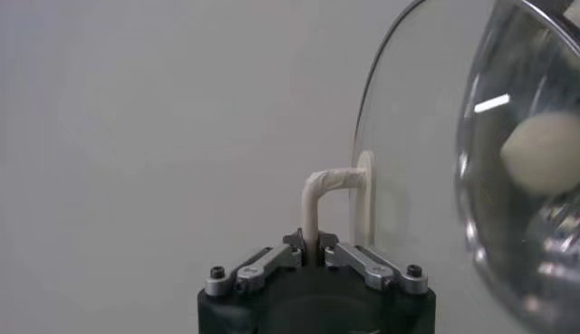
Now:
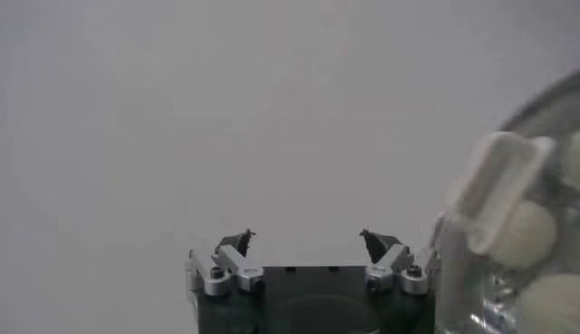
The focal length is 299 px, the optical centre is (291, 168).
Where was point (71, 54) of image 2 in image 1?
[22, 172]
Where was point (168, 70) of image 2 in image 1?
[121, 146]
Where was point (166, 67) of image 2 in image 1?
[119, 144]
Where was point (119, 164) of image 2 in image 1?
[108, 260]
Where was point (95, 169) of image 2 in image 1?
[87, 274]
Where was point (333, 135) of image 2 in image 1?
[309, 140]
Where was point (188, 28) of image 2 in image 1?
[125, 98]
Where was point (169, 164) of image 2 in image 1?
[158, 239]
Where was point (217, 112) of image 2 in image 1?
[185, 166]
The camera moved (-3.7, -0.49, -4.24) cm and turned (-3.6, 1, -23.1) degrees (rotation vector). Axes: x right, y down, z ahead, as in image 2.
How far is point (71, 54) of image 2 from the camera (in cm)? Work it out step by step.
Same point in image 1: (22, 172)
Lens distortion: small
Corrected for the turn = (22, 172) rotated by (3.6, -1, 23.1) degrees = (34, 44)
Parallax in x = 34 - 71 = -37 px
Pixels from centre = 34 - 291 = -257 px
Depth = (focal length · move right - pixels from centre · move ahead) / parallax = (299 · (-3.7) - (-257) · (-4.24)) / (-37) = (-1106.3 - 1089.68) / (-37) = -2195.98 / (-37) = 59.4 cm
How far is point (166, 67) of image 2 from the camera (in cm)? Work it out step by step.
Same point in image 1: (119, 144)
Lens distortion: small
Corrected for the turn = (119, 144) rotated by (3.6, -1, 23.1) degrees = (137, 57)
Parallax in x = 137 - 166 = -29 px
Pixels from centre = 137 - 291 = -154 px
Depth = (focal length · move right - pixels from centre · move ahead) / parallax = (299 · (-3.7) - (-154) · (-4.24)) / (-29) = (-1106.3 - 652.96) / (-29) = -1759.26 / (-29) = 60.7 cm
